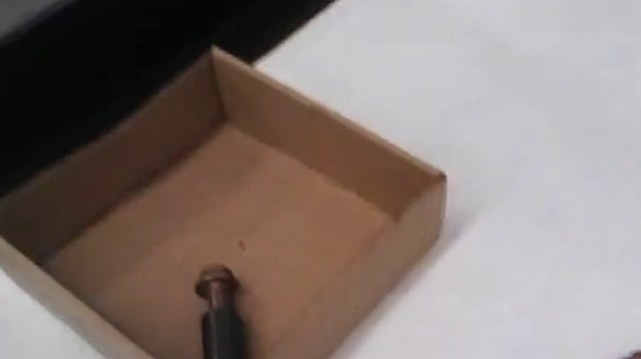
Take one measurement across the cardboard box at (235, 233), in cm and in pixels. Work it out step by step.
Real size ≈ 15.1 cm
Edge pixels: (120, 127), (346, 335)
Size in pixels = sqrt((346 - 120)^2 + (335 - 127)^2) = 307 px
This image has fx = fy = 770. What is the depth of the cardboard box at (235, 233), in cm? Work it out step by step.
Depth = focal length * real size / size in pixels = 770 * 15.1 / 307 = 37.9 cm
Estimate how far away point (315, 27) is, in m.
0.474
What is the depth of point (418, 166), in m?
0.350
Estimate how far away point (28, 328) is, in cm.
36.0
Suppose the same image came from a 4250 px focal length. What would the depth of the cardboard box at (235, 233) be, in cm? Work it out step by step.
Depth = focal length * real size / size in pixels = 4250 * 15.1 / 307 = 209.0 cm
